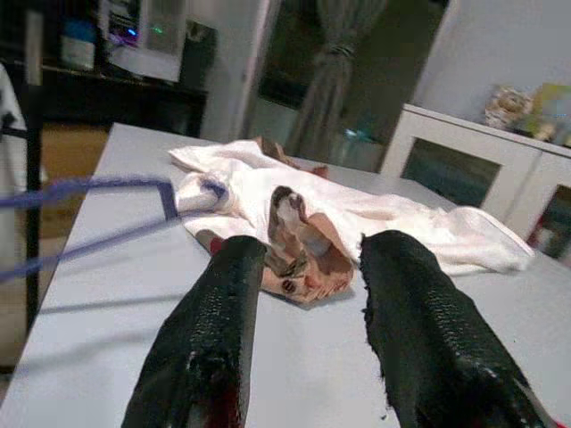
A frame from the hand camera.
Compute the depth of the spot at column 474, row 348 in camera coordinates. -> 59 mm
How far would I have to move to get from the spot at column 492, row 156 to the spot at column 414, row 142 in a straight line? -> 238 mm
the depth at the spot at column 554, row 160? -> 895 mm
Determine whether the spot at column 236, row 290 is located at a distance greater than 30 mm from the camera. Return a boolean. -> true
